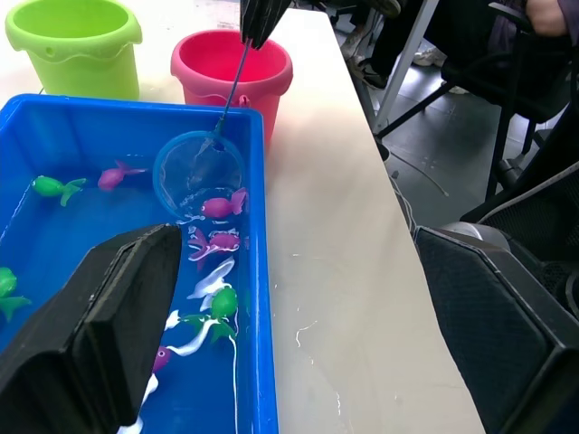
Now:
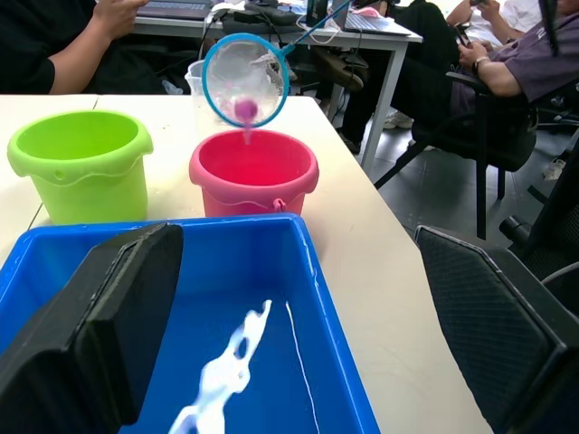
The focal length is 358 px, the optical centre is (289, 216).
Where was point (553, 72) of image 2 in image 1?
out of view
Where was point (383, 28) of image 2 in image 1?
out of view
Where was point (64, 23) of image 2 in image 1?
out of view
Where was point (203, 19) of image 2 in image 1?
out of view
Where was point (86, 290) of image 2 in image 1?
on the gripper
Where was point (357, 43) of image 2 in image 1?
out of view
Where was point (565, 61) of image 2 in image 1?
out of view
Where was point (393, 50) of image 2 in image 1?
out of view
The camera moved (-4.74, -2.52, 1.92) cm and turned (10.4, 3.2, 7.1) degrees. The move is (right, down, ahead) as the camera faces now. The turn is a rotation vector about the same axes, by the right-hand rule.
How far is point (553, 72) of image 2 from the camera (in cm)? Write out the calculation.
Match in image 1: out of view, so can't triangulate
Depth ≈ 90.6 cm
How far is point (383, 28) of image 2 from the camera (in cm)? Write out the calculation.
Match in image 1: out of view, so can't triangulate
Depth ≈ 106.0 cm
